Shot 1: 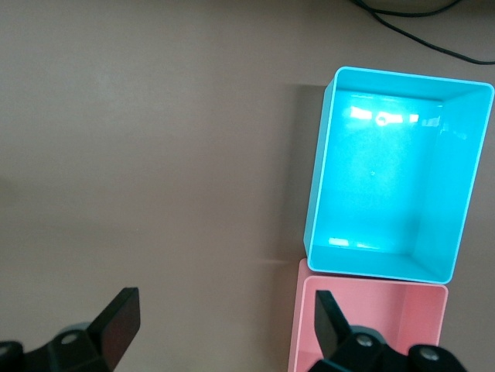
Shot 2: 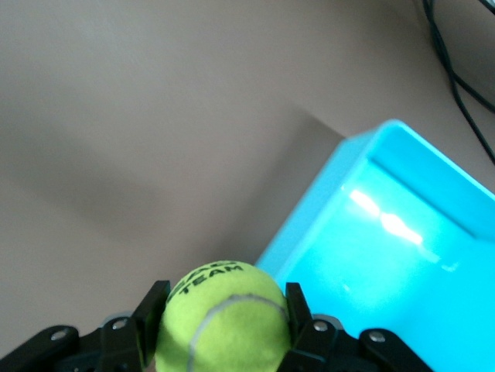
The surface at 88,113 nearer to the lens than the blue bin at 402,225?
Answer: yes
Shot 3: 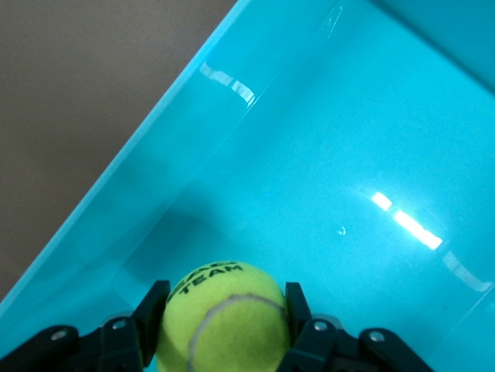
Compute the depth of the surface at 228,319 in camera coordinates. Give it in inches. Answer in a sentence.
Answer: The distance between the lens and the surface at 228,319 is 5.1 inches.
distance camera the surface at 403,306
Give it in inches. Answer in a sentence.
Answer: From where the picture was taken, the surface at 403,306 is about 9.0 inches away.
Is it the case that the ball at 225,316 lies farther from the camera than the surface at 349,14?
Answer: no
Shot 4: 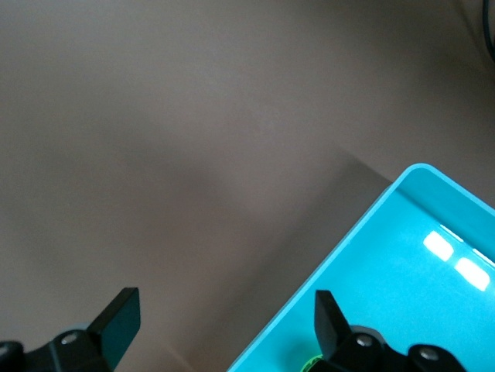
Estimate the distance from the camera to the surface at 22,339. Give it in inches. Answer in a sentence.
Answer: Seen from the camera, the surface at 22,339 lies at a depth of 17.5 inches.
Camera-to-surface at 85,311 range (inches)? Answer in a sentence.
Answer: Judging by eye, the surface at 85,311 is 16.7 inches from the camera.
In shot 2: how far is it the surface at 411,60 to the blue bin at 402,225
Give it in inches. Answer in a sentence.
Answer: The straight-line distance between the surface at 411,60 and the blue bin at 402,225 is 7.8 inches.
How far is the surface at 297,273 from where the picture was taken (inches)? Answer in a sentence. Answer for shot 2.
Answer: Relative to the camera, the surface at 297,273 sits at a depth of 14.4 inches.
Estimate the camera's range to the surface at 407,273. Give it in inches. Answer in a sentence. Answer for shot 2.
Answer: Seen from the camera, the surface at 407,273 lies at a depth of 15.1 inches.
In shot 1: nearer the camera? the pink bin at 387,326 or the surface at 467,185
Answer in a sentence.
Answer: Looking at the pink bin at 387,326 and the surface at 467,185, what sits nearer the lens is the surface at 467,185.
